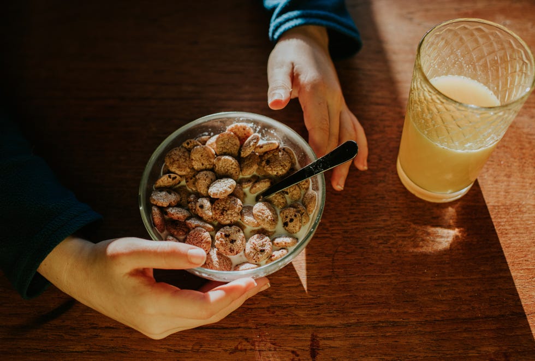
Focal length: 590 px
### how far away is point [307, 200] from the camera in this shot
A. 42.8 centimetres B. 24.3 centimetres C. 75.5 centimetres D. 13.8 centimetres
A. 42.8 centimetres

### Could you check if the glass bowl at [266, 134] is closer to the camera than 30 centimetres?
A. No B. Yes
A. No

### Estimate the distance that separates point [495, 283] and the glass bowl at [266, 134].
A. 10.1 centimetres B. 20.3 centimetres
B. 20.3 centimetres

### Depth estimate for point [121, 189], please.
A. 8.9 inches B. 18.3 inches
B. 18.3 inches

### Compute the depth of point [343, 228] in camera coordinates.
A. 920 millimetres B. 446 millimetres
B. 446 millimetres

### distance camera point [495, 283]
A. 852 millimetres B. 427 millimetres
B. 427 millimetres

